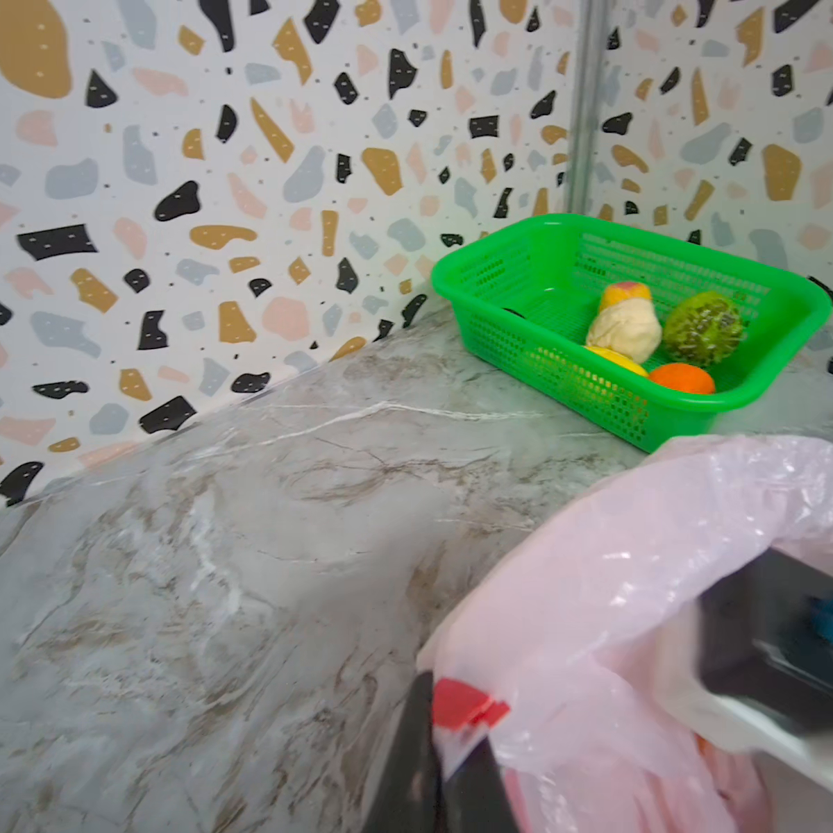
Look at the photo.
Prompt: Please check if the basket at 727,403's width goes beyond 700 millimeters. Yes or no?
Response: no

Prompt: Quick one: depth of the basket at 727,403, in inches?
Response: It's roughly 14 inches from the lens.

